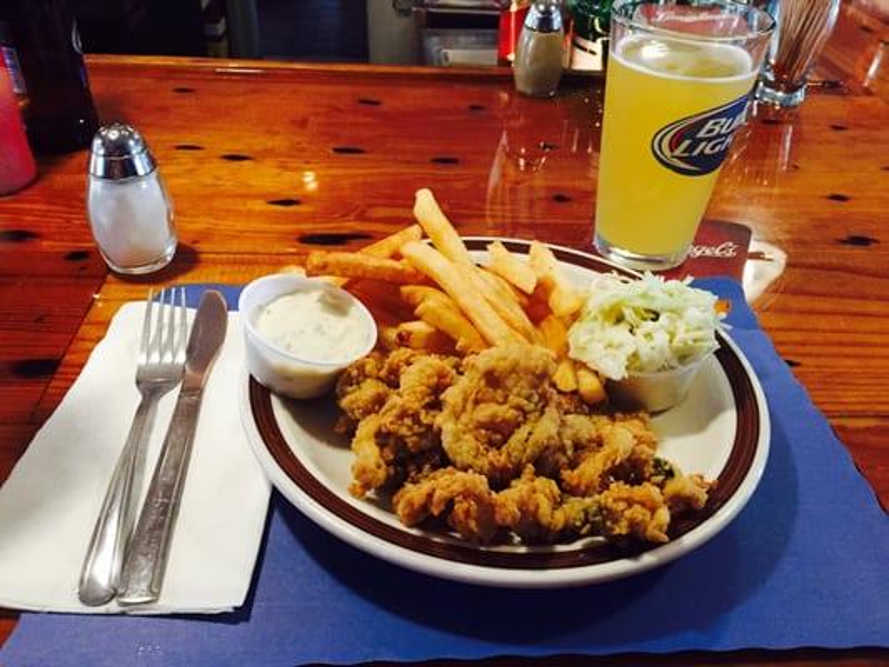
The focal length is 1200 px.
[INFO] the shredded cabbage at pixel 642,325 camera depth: 599mm
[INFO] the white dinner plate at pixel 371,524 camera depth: 513mm
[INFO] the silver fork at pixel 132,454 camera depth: 572mm
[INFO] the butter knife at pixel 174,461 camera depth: 570mm
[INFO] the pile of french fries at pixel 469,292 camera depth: 608mm
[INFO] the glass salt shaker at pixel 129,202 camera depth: 693mm
